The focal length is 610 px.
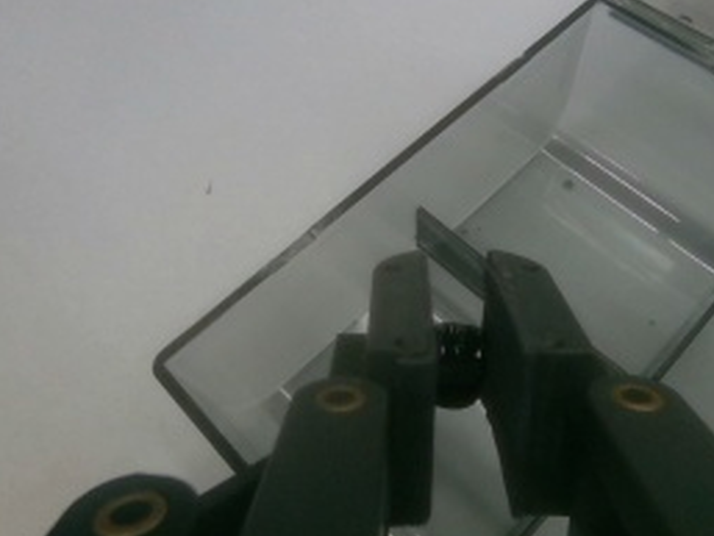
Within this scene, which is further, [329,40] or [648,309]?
[329,40]

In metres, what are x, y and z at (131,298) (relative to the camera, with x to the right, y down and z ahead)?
(-0.058, 0.008, 0.162)

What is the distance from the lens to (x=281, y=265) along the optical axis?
0.358ft

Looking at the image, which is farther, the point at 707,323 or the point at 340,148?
the point at 340,148

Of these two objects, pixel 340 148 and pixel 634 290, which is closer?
pixel 634 290

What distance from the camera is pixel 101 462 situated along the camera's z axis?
0.144 meters

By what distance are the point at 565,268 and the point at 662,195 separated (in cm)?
3.5

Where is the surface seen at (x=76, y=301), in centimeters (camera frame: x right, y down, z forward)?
(-7.3, 0.9, 16.3)

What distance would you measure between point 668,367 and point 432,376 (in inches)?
3.44

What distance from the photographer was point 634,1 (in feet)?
0.439

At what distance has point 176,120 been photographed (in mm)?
188

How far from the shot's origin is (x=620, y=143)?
0.164m

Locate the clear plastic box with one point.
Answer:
[676,206]

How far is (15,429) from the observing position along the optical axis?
0.490 feet

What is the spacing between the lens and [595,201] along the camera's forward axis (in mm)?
158

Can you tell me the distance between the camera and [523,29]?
19.2 centimetres

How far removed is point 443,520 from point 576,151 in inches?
4.07

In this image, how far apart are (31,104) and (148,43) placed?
4.1cm
